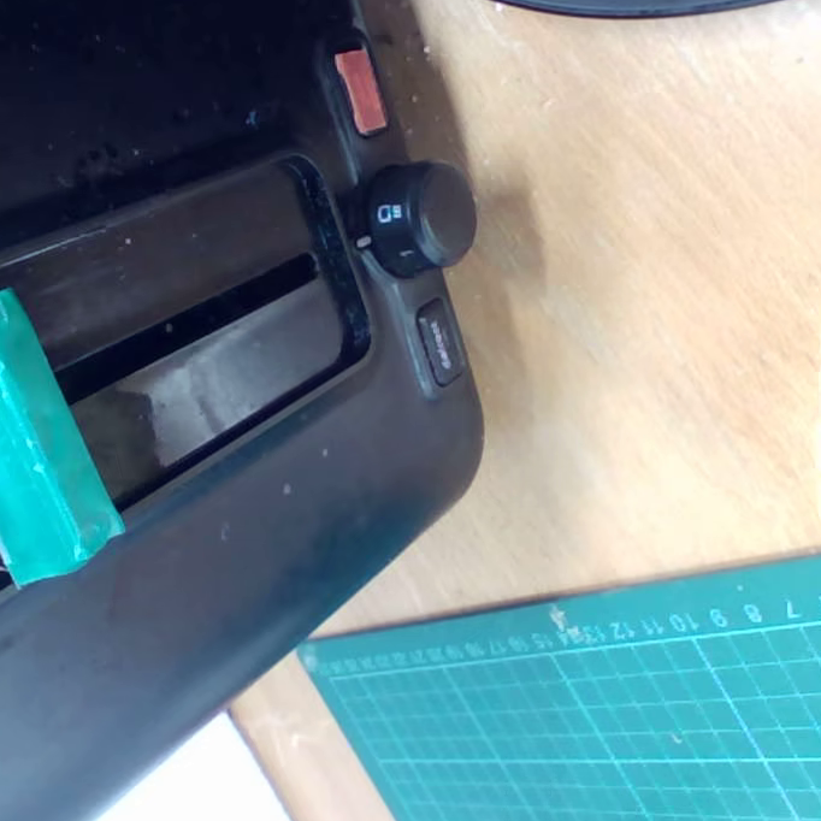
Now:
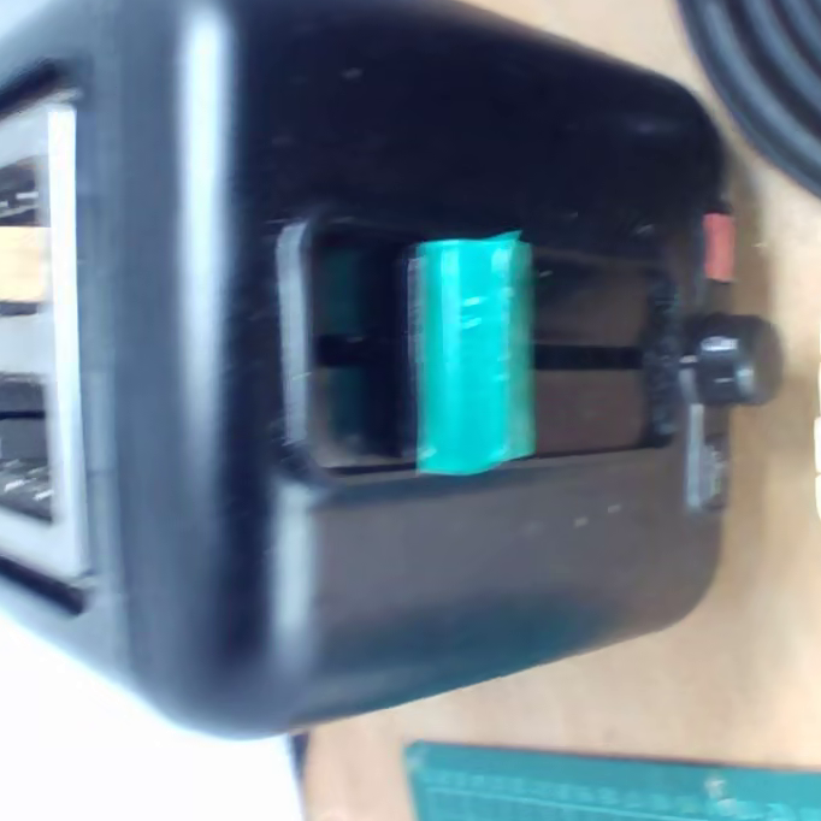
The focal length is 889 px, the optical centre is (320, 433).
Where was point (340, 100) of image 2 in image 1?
out of view
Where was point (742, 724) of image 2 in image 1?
[562, 554]
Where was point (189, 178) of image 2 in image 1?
out of view
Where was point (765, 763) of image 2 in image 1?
[597, 584]
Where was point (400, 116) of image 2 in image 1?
out of view
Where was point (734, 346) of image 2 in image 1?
[404, 212]
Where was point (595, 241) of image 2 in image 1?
[183, 168]
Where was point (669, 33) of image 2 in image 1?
out of view
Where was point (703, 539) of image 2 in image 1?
[454, 415]
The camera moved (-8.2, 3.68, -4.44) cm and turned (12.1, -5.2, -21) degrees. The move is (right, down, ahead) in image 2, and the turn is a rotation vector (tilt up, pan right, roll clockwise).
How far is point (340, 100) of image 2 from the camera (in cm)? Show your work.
Match in image 1: out of view, so can't triangulate
Depth ~ 21.5 cm
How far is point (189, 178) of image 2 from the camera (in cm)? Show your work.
Match in image 1: out of view, so can't triangulate
Depth ~ 20.2 cm
